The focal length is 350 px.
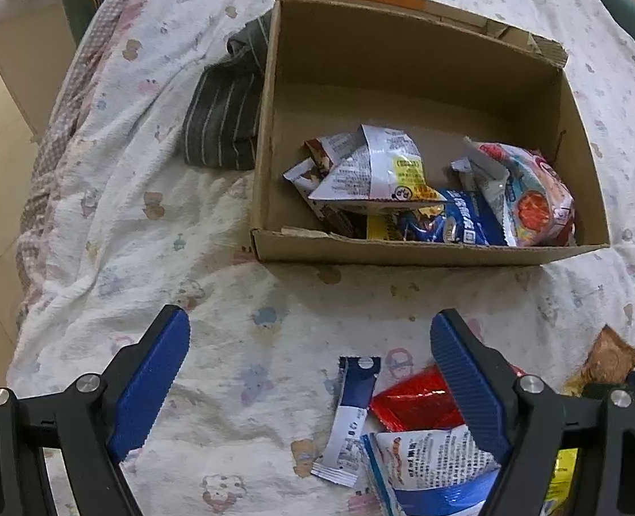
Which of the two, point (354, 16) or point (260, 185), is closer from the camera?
point (260, 185)

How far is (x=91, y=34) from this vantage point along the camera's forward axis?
0.297 m

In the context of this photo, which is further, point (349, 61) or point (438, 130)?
point (438, 130)

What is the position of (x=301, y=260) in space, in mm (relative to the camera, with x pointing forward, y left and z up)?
(250, 11, -2)

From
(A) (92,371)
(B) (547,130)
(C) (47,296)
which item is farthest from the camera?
(B) (547,130)

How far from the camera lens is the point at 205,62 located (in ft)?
1.166

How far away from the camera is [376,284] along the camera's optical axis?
264 mm

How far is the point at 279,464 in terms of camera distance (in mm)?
200

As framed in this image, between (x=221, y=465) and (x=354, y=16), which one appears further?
(x=354, y=16)

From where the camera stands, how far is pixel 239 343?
0.227 meters

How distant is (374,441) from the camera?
8.16 inches

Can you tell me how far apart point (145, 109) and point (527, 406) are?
381 millimetres

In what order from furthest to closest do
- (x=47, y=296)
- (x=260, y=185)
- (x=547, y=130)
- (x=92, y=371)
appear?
(x=547, y=130), (x=47, y=296), (x=92, y=371), (x=260, y=185)

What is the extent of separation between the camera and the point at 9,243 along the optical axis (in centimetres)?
72.2

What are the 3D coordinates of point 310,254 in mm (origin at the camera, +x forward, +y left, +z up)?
(227, 5, 3)

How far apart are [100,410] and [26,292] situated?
30.6 cm

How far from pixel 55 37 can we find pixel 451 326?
0.821 meters

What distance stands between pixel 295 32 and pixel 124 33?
22.1 cm

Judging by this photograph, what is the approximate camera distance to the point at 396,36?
0.241 meters

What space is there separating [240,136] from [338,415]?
0.236 meters

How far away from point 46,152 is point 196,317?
29.3 cm

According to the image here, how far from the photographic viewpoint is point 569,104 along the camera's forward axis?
0.801 ft

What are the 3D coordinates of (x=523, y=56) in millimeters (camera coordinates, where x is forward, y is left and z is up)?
(240, -192, 177)
